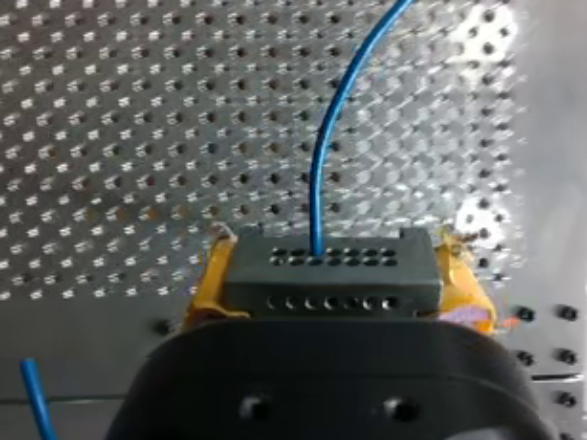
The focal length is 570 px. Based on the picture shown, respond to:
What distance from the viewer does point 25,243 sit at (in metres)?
0.38

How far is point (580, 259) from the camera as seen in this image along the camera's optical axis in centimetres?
37.2

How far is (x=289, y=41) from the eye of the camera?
363mm

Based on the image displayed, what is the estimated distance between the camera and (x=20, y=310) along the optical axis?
380 mm

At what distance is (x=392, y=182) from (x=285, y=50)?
10.8 cm

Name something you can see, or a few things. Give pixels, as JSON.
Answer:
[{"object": "blue cable", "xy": [333, 115]}, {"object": "dark connector", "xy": [329, 264]}]

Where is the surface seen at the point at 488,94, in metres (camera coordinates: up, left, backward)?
(0.081, -0.126, -0.365)

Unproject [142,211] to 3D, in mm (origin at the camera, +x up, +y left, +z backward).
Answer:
(5, 96, -374)

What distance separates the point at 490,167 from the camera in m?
0.37

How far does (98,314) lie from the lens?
37.9cm

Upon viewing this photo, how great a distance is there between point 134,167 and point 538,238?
267 millimetres

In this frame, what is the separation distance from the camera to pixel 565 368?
1.240 ft

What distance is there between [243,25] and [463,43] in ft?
0.46

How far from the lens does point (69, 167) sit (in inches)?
14.67

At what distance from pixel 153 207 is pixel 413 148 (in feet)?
0.56
